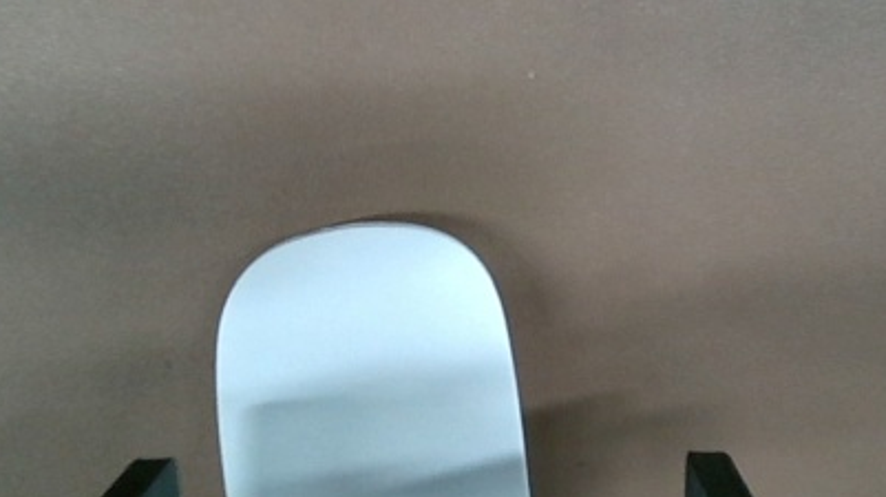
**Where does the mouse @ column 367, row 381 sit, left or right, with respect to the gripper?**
left

